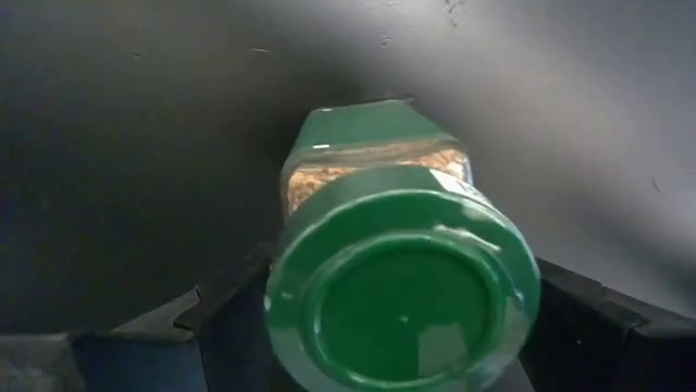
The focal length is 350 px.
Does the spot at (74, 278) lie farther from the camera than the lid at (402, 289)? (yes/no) Yes
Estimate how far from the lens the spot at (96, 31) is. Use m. 0.135
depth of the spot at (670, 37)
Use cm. 13.9
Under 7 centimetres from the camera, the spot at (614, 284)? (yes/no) No
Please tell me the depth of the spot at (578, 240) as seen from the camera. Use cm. 17.4
